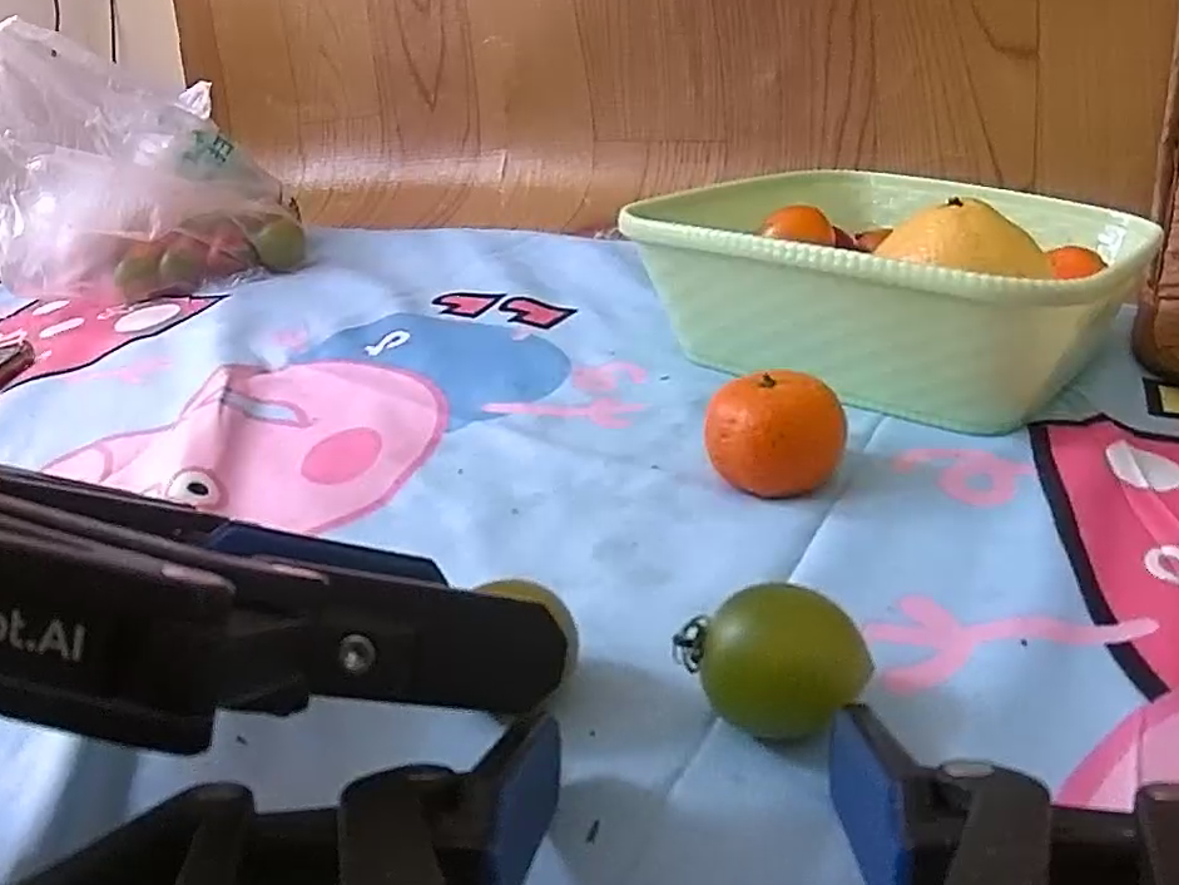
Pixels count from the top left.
Q1. Swinging the camera to the left, is the tangerine at column 772, row 428 lost from view earlier or later than the middle of the current shot?
A1. earlier

Q2. Which side of centre would the tangerine at column 772, row 428 appear on in a copy of this photo wrongly mirrored left-to-right once, left or right?
A2. left

